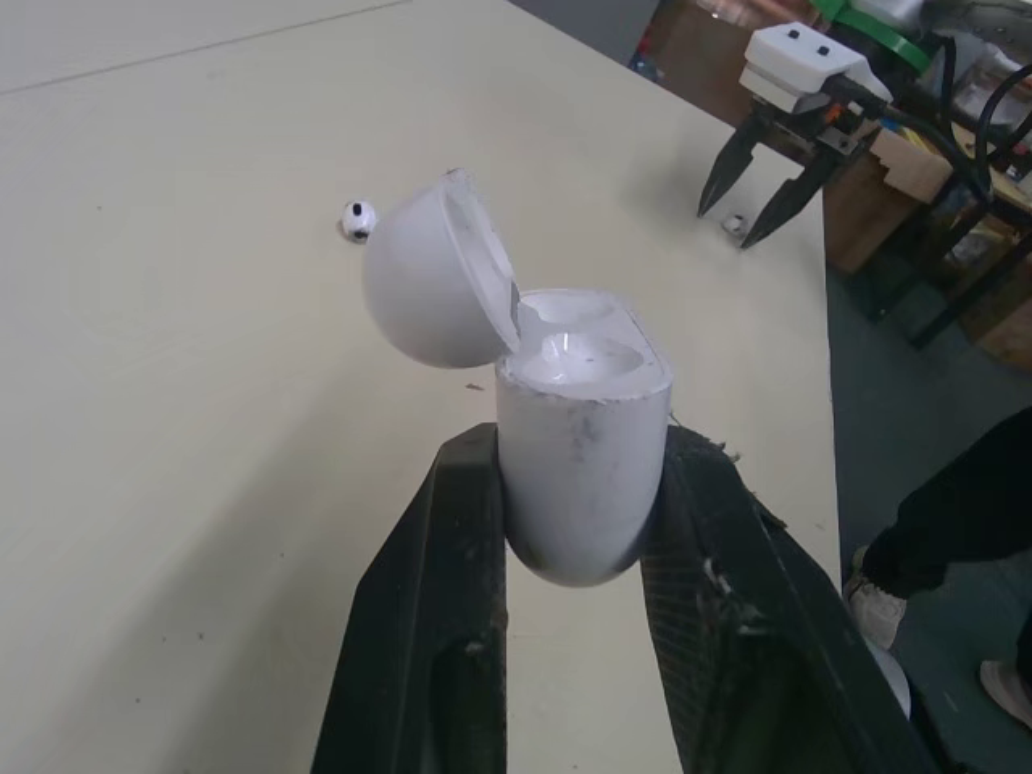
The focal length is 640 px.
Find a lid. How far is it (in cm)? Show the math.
Location: (434, 273)
Endpoints: (401, 206), (478, 365)
Span in pixels = √((478 − 401)² + (365 − 206)²) = 177 px
True span ≈ 2.0 cm
Depth = focal length × true span / span in pixels = 640 × 2.0 / 177 = 7.2 cm
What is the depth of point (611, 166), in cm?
43.0
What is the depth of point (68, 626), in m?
0.133
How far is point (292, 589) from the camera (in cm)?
15.7
